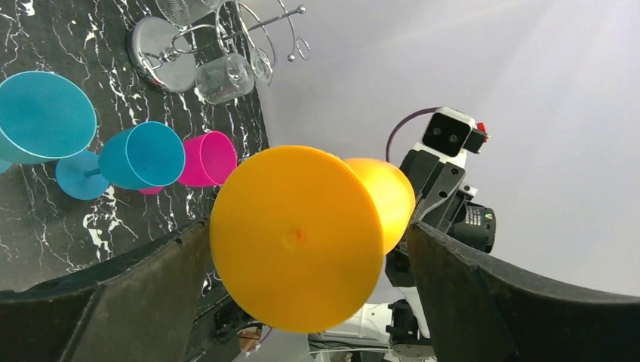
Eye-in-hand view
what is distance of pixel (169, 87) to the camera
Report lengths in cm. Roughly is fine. roughly 62 cm
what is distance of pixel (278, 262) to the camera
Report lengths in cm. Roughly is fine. roughly 14 cm
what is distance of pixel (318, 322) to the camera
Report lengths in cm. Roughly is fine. roughly 14 cm
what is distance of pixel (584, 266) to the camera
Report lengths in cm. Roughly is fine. roughly 70 cm
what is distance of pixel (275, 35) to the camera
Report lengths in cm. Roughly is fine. roughly 91 cm
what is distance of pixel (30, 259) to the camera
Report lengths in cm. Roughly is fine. roughly 41 cm
